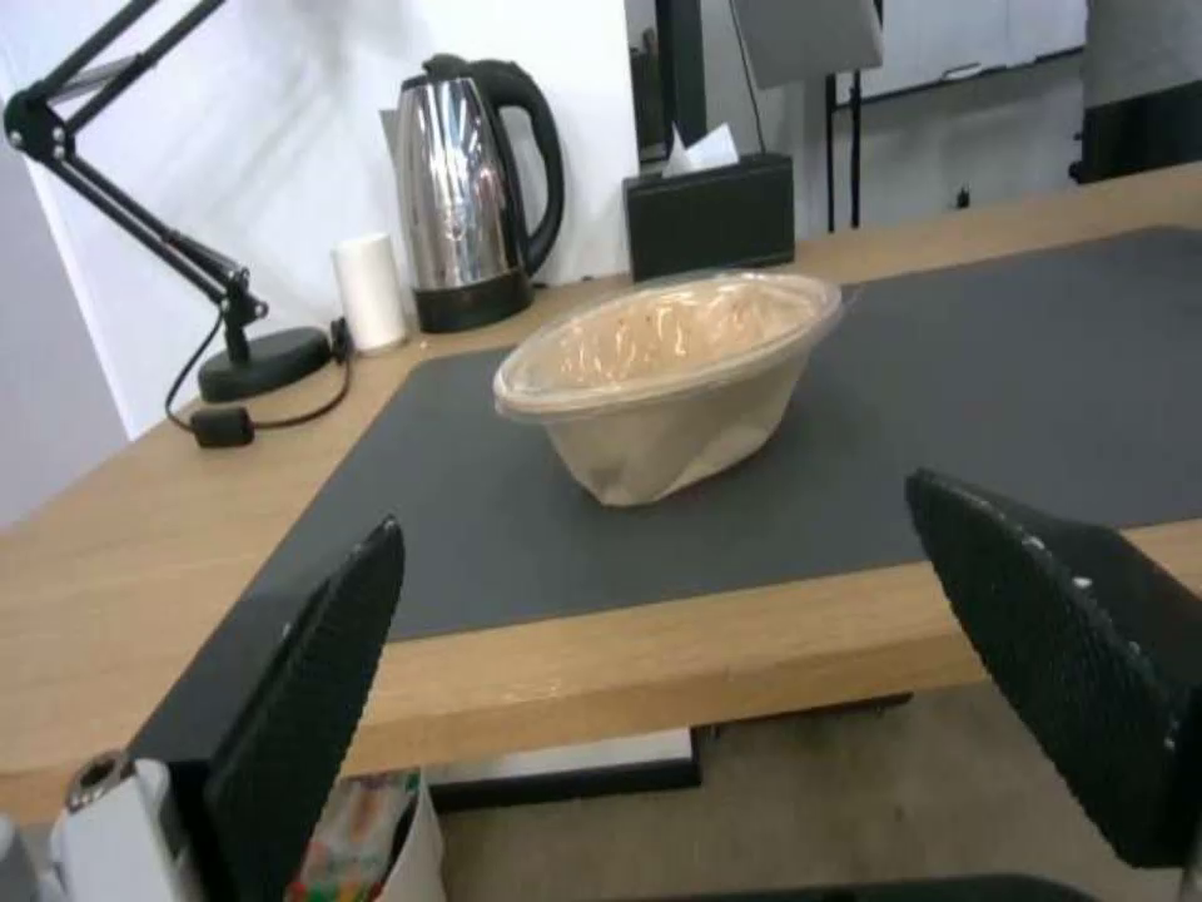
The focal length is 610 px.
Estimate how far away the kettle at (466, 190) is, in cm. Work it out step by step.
Actual size ≈ 19.6 cm
Edge pixels: (399, 199), (562, 178)
Size in pixels = √((562 - 399)² + (199 - 178)²) = 164 px
Depth = focal length · actual size / size in pixels = 610 · 19.6 / 164 = 72.9 cm
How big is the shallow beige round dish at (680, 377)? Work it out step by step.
Actual size ≈ 16.6 cm
Edge pixels: (550, 435), (841, 306)
Size in pixels = √((841 - 550)² + (435 - 306)²) = 318 px
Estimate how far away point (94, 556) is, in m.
0.424
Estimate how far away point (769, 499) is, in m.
0.325
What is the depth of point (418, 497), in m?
0.402
